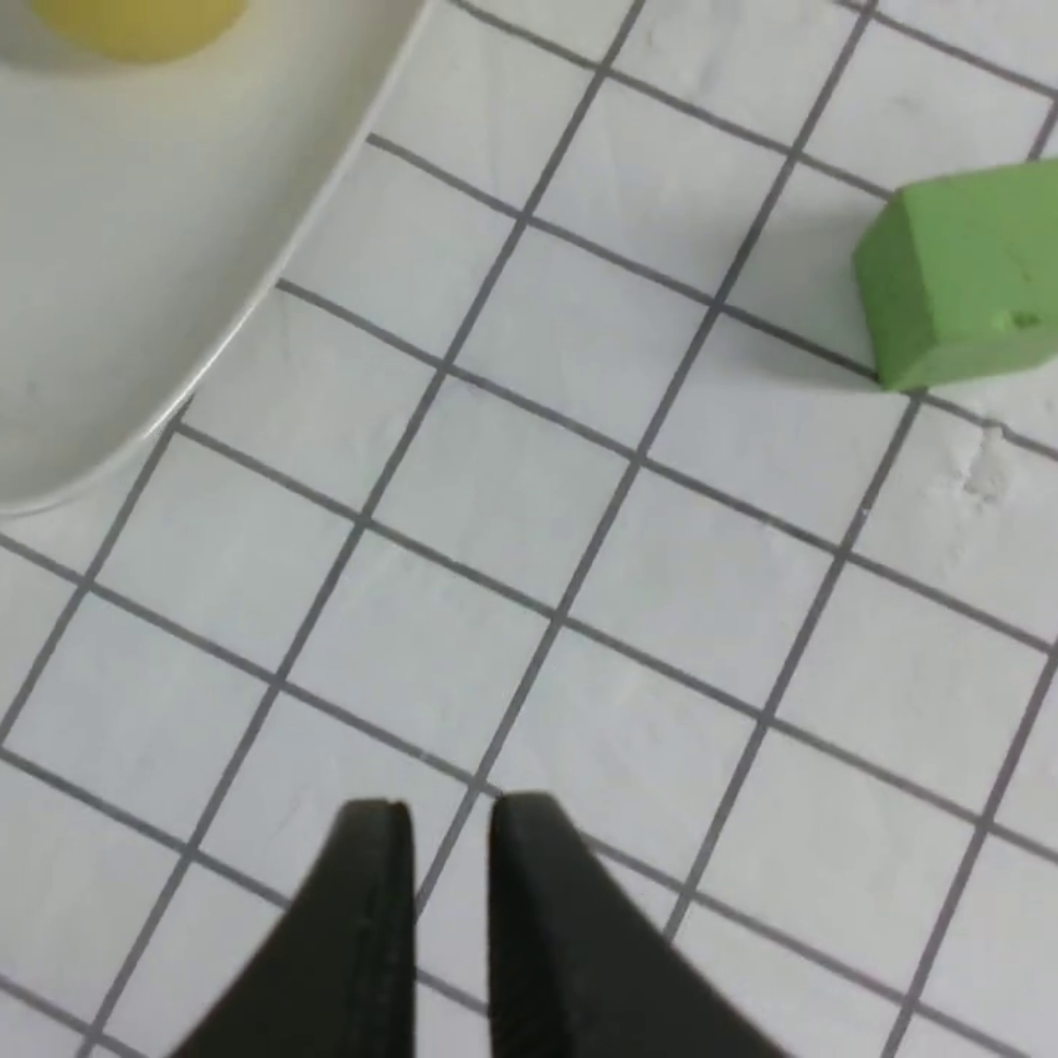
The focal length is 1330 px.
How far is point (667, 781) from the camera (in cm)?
28.2
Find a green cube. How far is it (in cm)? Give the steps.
Pixel: (985, 296)
Edge pixels: (959, 175), (1001, 372)
Apparent span = sqrt((1001 - 959)**2 + (372 - 175)**2) = 201 px
Real span ~ 4.3 cm
Distance from the camera = focal length * real span / apparent span = 1330 * 4.3 / 201 = 28.5 cm
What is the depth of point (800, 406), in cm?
29.7
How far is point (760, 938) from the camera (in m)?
0.275
